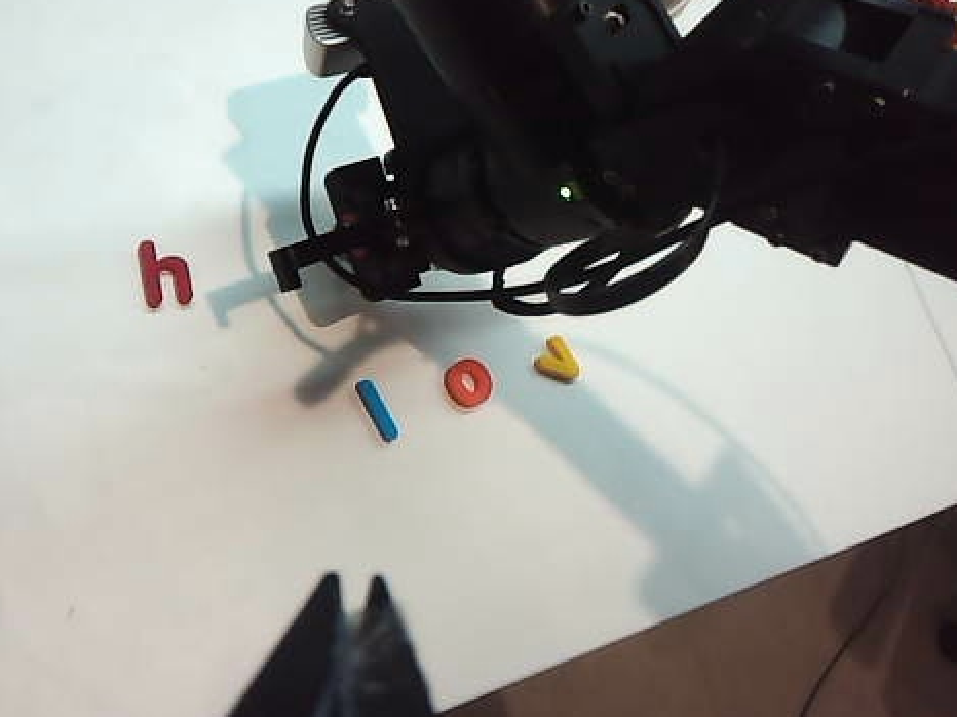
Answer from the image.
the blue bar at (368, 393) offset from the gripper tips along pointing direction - 0.29 metres
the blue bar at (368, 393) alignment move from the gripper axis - left 0.03 metres, down 0.20 metres
